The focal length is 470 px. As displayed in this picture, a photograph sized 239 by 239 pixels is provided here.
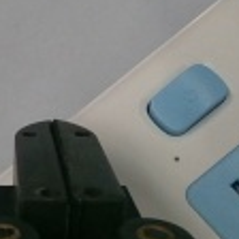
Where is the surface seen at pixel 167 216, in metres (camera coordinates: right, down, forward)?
(0.010, 0.022, 0.110)

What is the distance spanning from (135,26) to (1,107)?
0.052 metres

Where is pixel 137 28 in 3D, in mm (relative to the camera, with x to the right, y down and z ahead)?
(5, -30, 161)

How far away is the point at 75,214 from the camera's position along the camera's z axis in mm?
74

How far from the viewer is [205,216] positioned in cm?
11.0

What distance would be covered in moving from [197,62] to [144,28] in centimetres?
4.2

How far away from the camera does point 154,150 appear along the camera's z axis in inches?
4.55

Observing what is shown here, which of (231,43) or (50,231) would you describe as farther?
(231,43)

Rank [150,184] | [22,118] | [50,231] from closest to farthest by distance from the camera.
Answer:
[50,231], [150,184], [22,118]

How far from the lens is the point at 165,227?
0.244 feet

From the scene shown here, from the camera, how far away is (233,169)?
113mm

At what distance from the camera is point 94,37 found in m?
0.160

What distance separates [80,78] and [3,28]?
0.035 meters

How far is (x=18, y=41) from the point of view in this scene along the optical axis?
0.161 metres

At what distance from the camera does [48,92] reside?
6.04 inches

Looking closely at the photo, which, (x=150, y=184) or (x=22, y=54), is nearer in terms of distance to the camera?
(x=150, y=184)

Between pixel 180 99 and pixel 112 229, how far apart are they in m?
0.051

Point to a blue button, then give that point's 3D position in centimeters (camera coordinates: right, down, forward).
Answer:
(188, 96), at (1.6, -0.5, 11.9)
